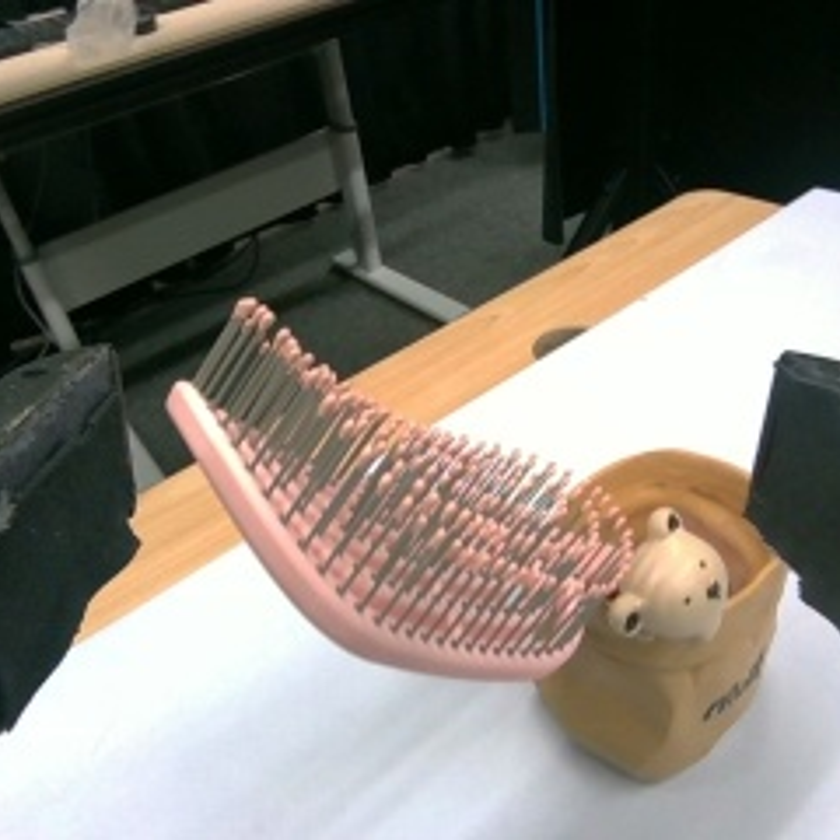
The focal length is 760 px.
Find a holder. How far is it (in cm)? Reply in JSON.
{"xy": [670, 712], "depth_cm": 22.5}
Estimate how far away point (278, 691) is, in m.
0.302
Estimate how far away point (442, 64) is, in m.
2.250
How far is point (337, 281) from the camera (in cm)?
194.1
